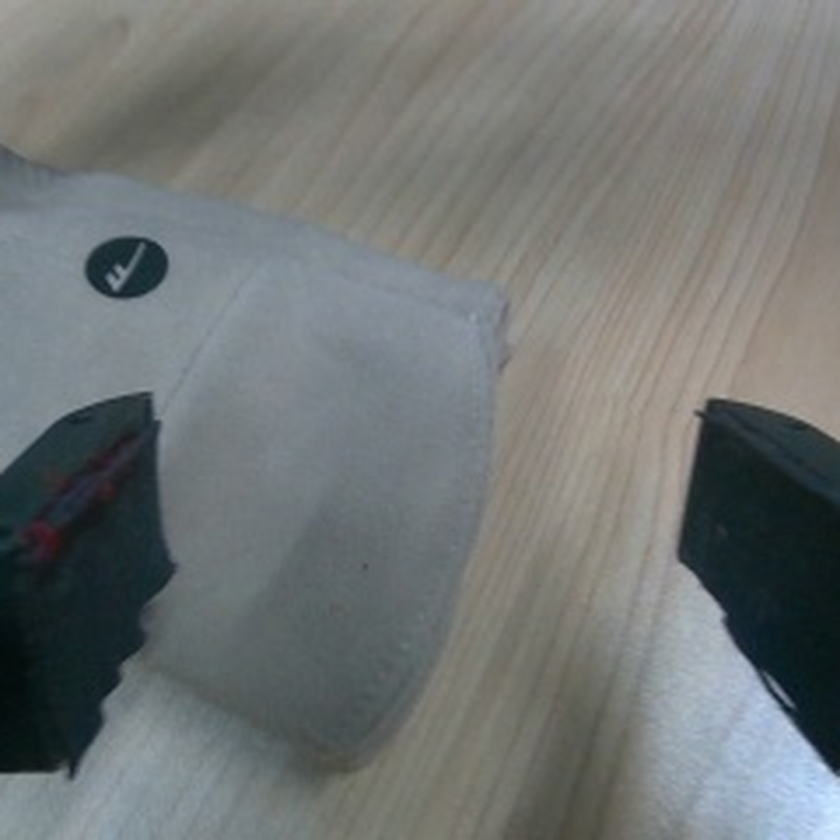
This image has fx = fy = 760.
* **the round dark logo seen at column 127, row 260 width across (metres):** 0.018
